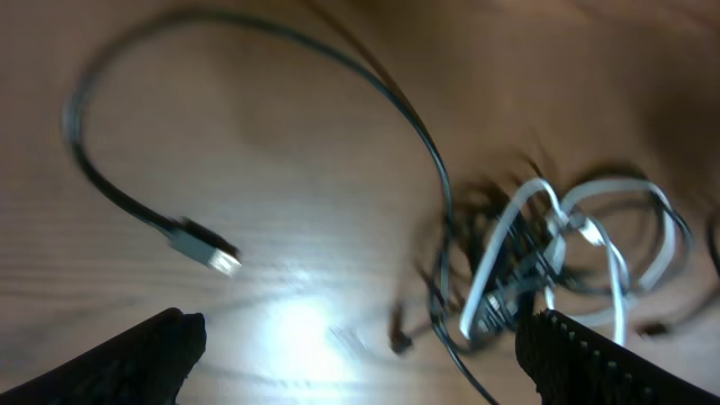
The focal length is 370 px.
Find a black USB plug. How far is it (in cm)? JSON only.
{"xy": [196, 241], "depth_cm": 21.5}
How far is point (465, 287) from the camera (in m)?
0.264
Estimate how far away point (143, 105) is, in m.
0.198
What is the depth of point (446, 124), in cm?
23.5
